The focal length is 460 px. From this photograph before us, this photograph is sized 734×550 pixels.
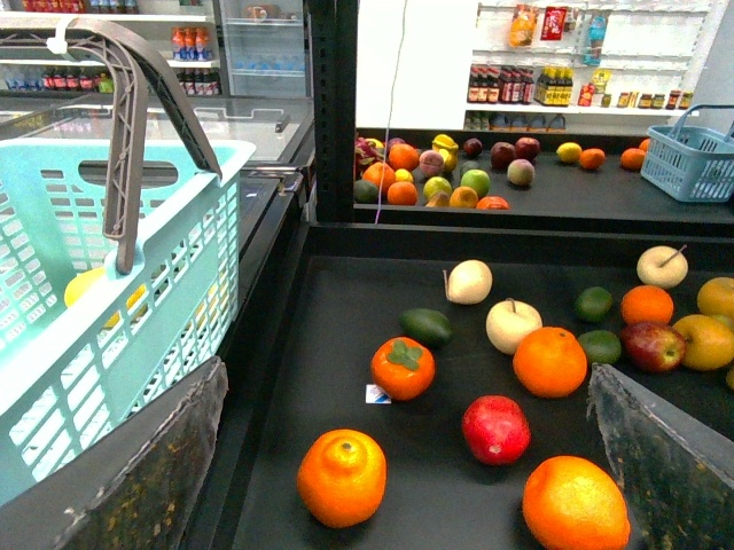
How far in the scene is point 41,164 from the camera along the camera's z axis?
0.477 meters

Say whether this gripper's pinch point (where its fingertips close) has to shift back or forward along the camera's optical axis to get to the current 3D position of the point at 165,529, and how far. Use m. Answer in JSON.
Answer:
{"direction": "back", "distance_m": 0.024}

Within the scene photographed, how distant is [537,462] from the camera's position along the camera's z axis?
555mm

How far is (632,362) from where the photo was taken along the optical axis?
70.5 cm

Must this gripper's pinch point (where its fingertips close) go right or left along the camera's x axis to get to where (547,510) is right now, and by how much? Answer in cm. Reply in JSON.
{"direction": "right", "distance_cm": 17.0}

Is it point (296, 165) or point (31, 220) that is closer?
point (31, 220)

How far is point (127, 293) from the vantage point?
0.803 ft

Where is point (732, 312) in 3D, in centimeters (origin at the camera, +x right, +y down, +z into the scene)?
(63.8, 5.7, 78.9)

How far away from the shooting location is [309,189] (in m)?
1.028

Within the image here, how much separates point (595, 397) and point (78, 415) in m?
0.256

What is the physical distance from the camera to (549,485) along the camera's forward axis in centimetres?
45.8

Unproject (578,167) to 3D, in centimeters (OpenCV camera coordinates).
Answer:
(73.5, -38.7, 157.4)

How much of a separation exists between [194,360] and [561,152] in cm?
154.6

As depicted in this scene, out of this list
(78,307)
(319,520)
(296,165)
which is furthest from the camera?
(296,165)

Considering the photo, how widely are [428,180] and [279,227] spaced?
73.1 centimetres

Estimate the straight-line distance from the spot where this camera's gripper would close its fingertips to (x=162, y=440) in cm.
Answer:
5.1

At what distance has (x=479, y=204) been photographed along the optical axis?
1146 mm

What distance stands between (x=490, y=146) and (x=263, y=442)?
1.435m

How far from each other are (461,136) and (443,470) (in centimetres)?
138.6

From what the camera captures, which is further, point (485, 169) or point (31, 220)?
point (485, 169)

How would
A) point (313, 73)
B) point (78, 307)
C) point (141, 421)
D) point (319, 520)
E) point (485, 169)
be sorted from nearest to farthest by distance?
point (141, 421), point (78, 307), point (319, 520), point (313, 73), point (485, 169)

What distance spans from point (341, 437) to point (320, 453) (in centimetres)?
2.7

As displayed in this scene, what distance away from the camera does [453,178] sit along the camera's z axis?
1.445m

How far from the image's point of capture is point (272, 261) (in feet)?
2.348

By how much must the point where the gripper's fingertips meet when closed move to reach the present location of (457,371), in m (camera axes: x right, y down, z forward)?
(0.129, 0.119, 0.591)

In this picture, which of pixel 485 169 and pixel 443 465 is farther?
pixel 485 169

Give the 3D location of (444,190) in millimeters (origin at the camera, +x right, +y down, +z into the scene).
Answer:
(209, -237, 1222)
